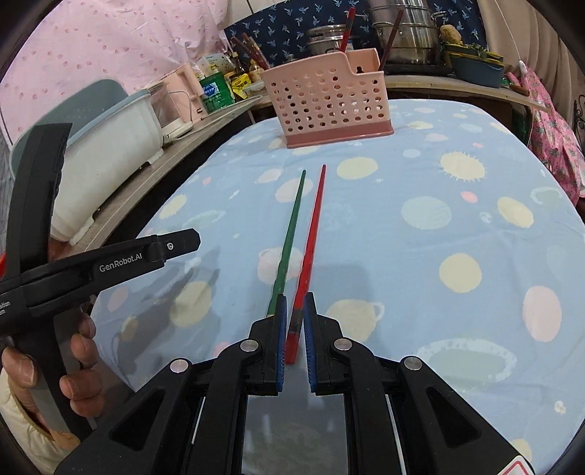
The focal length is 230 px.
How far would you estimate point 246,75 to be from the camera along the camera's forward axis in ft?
2.897

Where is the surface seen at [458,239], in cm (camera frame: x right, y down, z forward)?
(13.5, -0.5, 15.0)

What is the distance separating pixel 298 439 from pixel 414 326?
9.9 centimetres

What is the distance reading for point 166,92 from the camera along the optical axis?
54.7cm

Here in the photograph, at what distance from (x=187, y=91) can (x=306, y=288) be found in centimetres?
84.3

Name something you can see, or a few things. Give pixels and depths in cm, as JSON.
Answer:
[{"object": "red chopstick", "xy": [312, 226], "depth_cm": 21.2}, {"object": "green chopstick", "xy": [290, 234], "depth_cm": 21.6}, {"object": "caddy", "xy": [329, 102], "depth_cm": 29.1}]

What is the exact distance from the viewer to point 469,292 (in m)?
0.120

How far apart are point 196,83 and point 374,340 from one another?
886 mm

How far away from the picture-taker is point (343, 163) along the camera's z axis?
27.8cm

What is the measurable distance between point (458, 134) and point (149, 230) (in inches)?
21.43

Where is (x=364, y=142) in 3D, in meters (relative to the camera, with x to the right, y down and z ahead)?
(0.106, -0.156, 0.305)

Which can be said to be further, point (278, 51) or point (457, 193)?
point (278, 51)

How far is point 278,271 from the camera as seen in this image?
0.189m

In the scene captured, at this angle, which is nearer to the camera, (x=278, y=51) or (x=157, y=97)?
(x=157, y=97)

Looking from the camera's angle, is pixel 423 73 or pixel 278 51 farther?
pixel 278 51

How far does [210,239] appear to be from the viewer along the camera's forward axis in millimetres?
257

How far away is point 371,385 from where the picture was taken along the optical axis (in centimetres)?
5.6

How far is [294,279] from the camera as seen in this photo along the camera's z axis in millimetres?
179
